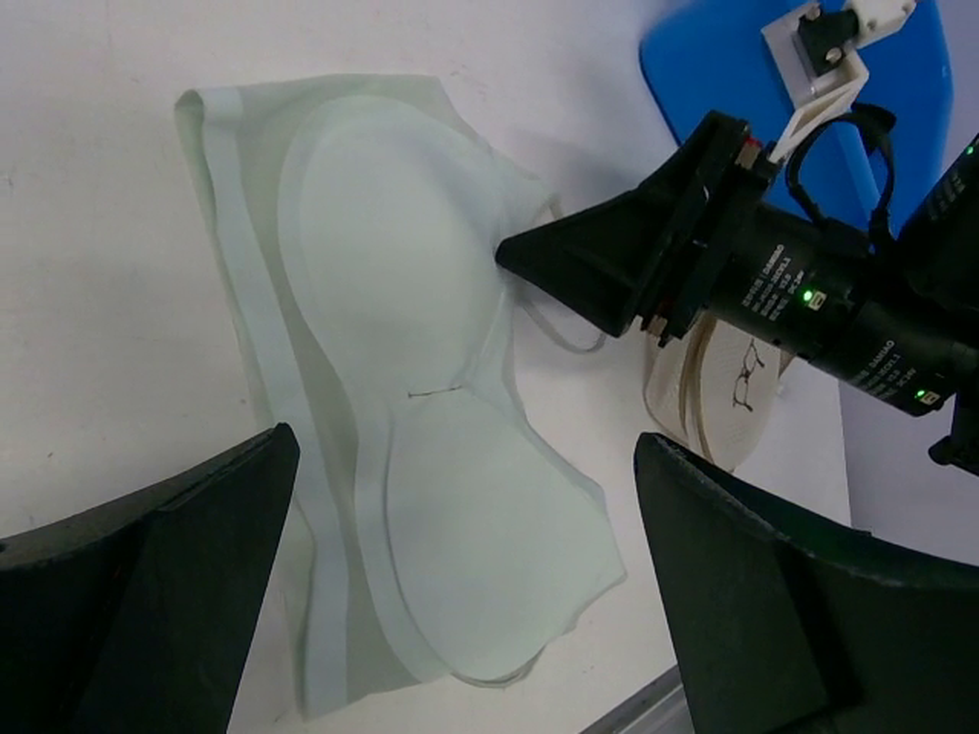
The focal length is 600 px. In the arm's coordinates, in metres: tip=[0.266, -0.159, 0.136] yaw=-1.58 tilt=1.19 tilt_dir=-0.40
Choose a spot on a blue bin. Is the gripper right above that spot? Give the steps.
Blue bin: at (705, 60)
Where the gripper would land: (261, 446)
Error right in the picture ≈ 0.270 m
Error up in the picture ≈ 0.272 m
Picture right, in the arm's axes = (cos(yaw), sin(yaw)) = (cos(-1.58), sin(-1.58)) = (-0.009, -1.000)
Picture up, in the arm's axes = (-sin(yaw), cos(yaw)) = (1.000, -0.009)
Move = error right × picture right + error up × picture up = 0.270 × (-0.009, -1.000) + 0.272 × (1.000, -0.009) = (0.270, -0.272) m
Target = tip + move = (0.266, -0.159) + (0.270, -0.272) = (0.536, -0.431) m
Length of the move = √(0.270² + (-0.272)²) = 0.383 m
Lined up (within 0.02 m)? 0.383 ≥ 0.02, so no
